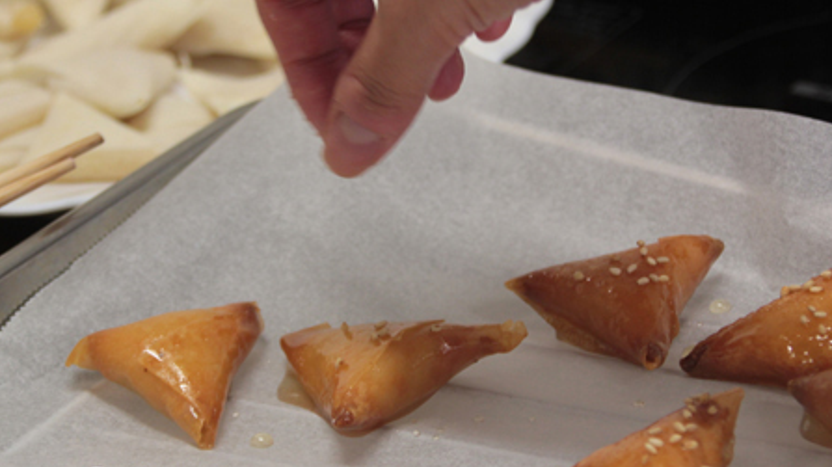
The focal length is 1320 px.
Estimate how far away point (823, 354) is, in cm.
38.7
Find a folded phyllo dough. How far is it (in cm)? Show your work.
Pixel: (388, 365)
Opposite edges: (302, 382), (525, 335)
Span in the image = sqrt((525 - 302)^2 + (382 - 335)^2) = 228 px
True span ≈ 6.8 cm
Distance from the camera = focal length * true span / span in the image = 1320 * 6.8 / 228 = 39.4 cm
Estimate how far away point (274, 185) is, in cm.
48.0
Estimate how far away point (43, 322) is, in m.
0.421
